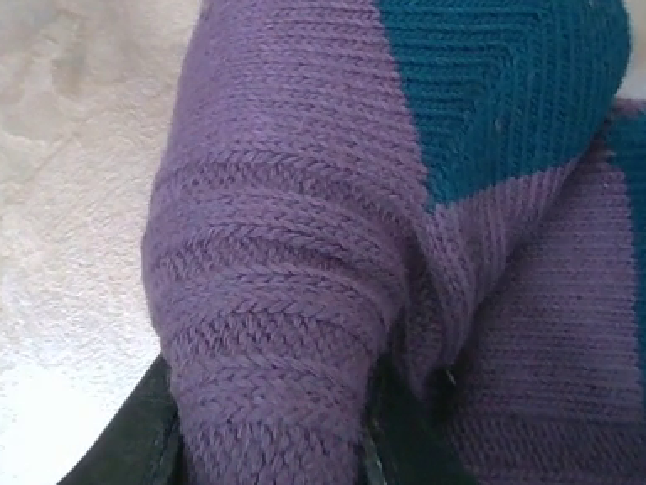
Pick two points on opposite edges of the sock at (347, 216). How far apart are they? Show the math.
Actual size ≈ 5.0 cm
Opposite edges: (174, 113), (485, 298)
Size in the image = √((485 − 174)² + (298 − 113)²) = 362 px
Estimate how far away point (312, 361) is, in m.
0.068
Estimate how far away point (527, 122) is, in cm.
8.8
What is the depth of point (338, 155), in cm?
7.8
